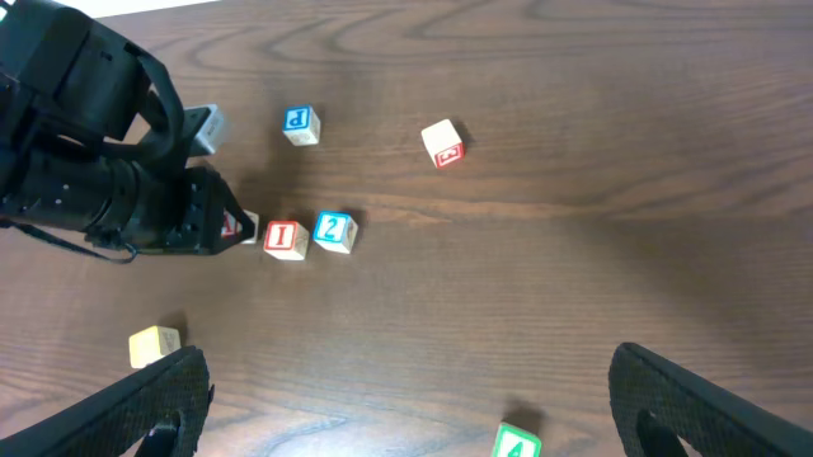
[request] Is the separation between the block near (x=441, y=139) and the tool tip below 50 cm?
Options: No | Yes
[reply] Yes
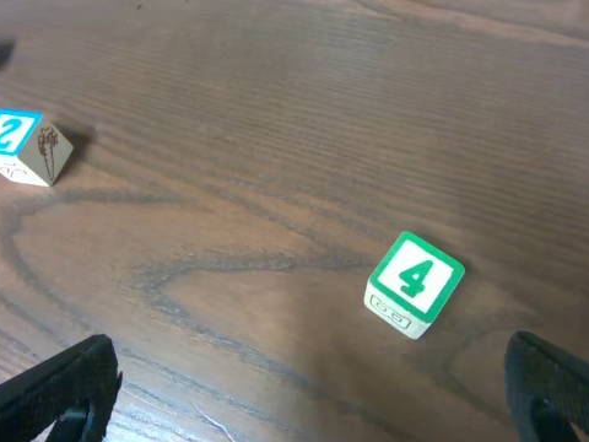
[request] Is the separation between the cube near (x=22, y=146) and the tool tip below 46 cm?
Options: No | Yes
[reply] Yes
